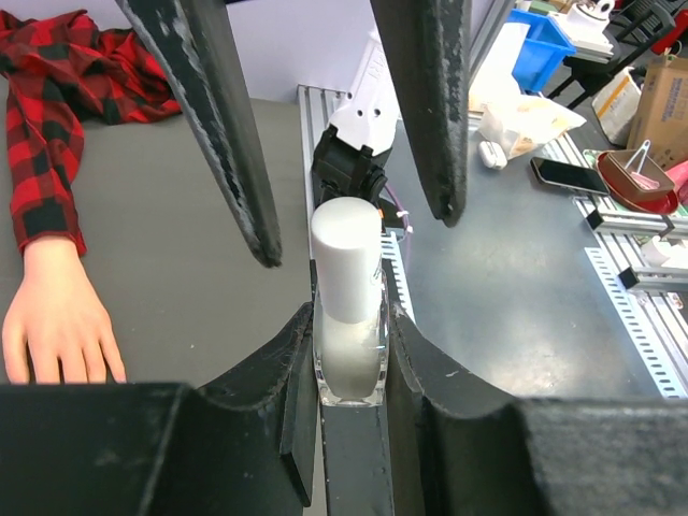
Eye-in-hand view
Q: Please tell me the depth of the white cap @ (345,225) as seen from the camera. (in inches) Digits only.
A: 3.5
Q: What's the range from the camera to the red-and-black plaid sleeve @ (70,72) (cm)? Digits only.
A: 54.3
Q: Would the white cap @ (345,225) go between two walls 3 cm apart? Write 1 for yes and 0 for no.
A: 1
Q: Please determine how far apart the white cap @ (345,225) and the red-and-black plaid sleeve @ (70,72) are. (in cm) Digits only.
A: 62.9
